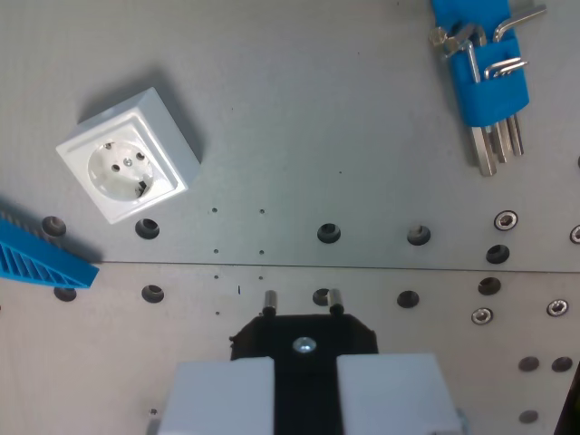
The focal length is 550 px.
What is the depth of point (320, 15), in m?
0.355
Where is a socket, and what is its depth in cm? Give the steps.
Position in the image: (128, 154)
Edge pixels: (82, 186), (178, 129)
Apparent size = sqrt((178 - 82)^2 + (186 - 129)^2) = 112 px
Real size: about 7.3 cm
Depth = focal length * real size / apparent size = 550 * 7.3 / 112 = 35.8 cm
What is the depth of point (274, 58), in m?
0.367
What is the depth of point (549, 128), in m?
0.389
